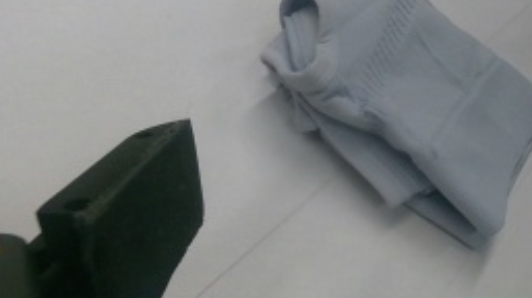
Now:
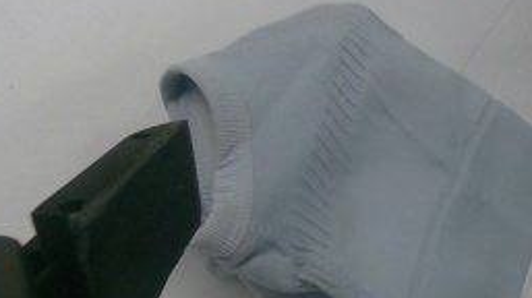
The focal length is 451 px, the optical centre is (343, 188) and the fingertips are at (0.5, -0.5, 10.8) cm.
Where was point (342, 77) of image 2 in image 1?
[396, 15]
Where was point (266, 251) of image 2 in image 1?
[343, 95]
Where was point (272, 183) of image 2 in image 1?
[350, 58]
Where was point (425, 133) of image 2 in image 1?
[448, 63]
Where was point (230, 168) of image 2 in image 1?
[326, 43]
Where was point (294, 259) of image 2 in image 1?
[360, 104]
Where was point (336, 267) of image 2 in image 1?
[387, 108]
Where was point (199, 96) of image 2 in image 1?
[310, 3]
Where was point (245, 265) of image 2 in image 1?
[328, 100]
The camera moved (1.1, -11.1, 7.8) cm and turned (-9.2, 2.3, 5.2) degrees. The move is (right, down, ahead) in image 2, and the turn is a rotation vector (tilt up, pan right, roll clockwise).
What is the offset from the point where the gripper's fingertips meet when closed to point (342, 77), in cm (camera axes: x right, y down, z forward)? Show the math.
Match in image 1: (396, 15)
Lens distortion: small
Without the rotation = (396, 15) rotated by (9.2, -2.3, -5.2) degrees = (361, -77)
Shift in y = -77 - 77 = -154 px
Pixels from centre = -77 - 188 = -265 px
Depth = (focal length * move down - pixels from centre * move ahead) / shift = (451 * (-11.1) - (-265) * 7.8) / (-154) = (-5006.1 - (-2067)) / (-154) = -2939.1 / (-154) = 19.1 cm
Right of the camera = (x - centre x) * depth / focal length = (342 - 343) * 19.1 / 451 = 0.0 cm
Down from the camera = (y - centre y) * depth / focal length = (77 - 188) * 19.1 / 451 = -4.7 cm
From the fingertips = (right, down, depth) - fingertips = (0.0, -4.7, 19.1) - (0.5, -0.5, 10.8) = (-0.5, -4.2, 8.3) cm
Would closing now pinch that exact spot? no
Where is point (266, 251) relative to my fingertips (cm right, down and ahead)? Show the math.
Match in image 1: (343, 95)
Lens distortion: small
Without the rotation = (343, 95) rotated by (9.2, -2.3, -5.2) degrees = (312, 17)
Shift in y = 17 - 251 = -234 px
Pixels from centre = 17 - 188 = -171 px
Depth = (focal length * move down - pixels from centre * move ahead) / shift = (451 * (-11.1) - (-171) * 7.8) / (-234) = (-5006.1 - (-1333.8)) / (-234) = -3672.3 / (-234) = 15.7 cm
Right of the camera = (x - centre x) * depth / focal length = (266 - 343) * 15.7 / 451 = -2.7 cm
Down from the camera = (y - centre y) * depth / focal length = (251 - 188) * 15.7 / 451 = 2.2 cm
From the fingertips = (right, down, depth) - fingertips = (-2.7, 2.2, 15.7) - (0.5, -0.5, 10.8) = (-3.2, 2.7, 4.9) cm
Would closing now pinch that exact spot? no
